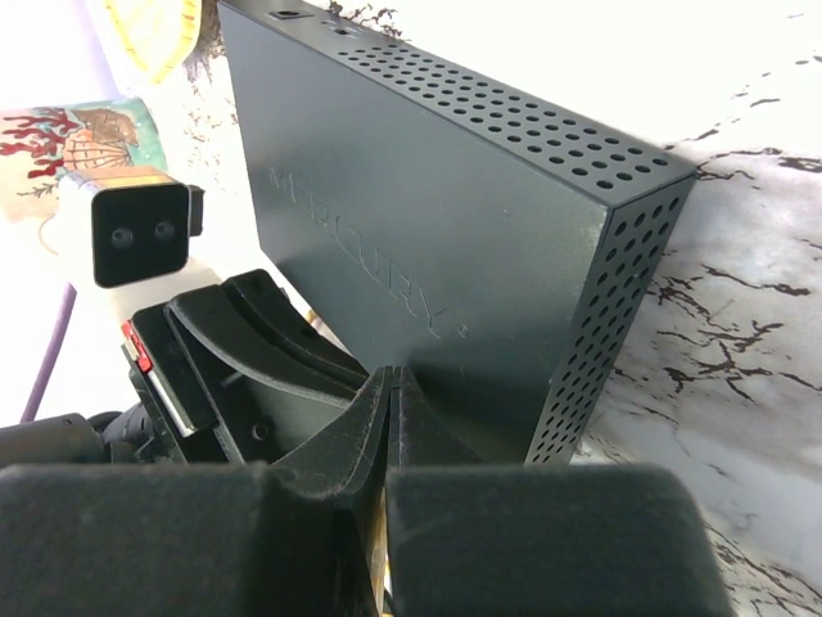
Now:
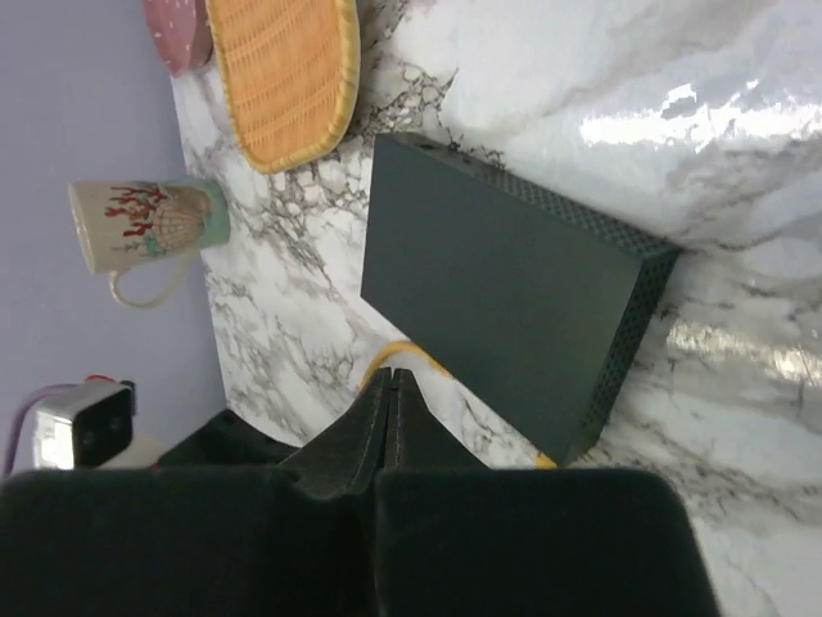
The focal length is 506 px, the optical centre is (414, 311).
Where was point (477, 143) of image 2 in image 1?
[363, 2]
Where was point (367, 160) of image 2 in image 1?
hidden
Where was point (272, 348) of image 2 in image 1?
hidden
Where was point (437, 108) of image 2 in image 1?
out of view
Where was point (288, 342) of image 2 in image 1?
hidden
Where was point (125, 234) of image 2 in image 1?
[30, 175]
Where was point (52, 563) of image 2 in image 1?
on the gripper
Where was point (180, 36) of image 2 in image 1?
out of view
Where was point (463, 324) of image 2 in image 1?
[361, 298]
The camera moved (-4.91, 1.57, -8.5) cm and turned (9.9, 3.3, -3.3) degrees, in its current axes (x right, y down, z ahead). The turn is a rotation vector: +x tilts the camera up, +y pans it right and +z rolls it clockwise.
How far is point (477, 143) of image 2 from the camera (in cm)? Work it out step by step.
Match in image 1: (363, 2)
Lens distortion: small
Corrected for the turn = (363, 2) rotated by (-9.9, -3.3, 3.3) degrees = (353, 107)
Shift in x = 353 - 477 = -124 px
Pixels from centre = 353 - 414 = -61 px
Depth = (focal length * move right - pixels from centre * move ahead) / shift = (506 * (-4.91) - (-61) * (-8.5)) / (-124) = (-2484.46 - 518.5) / (-124) = -3002.96 / (-124) = 24.2 cm
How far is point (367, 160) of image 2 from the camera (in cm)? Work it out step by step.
Match in image 1: hidden, so can't triangulate
Estimated depth ~ 31.7 cm
